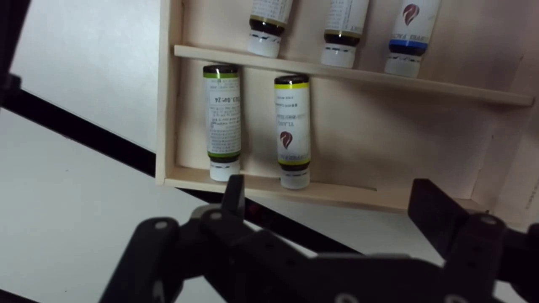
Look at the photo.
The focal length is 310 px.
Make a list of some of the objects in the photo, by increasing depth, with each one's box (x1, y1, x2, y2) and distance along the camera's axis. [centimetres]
1. small bottle: [248, 0, 293, 58]; 18.8 cm
2. small bottle: [321, 0, 369, 68]; 19.2 cm
3. small bottle: [384, 0, 440, 78]; 19.4 cm
4. small bottle: [203, 65, 241, 182]; 19.8 cm
5. small bottle: [275, 75, 311, 189]; 20.3 cm
6. wooden tray: [156, 0, 539, 224]; 24.0 cm

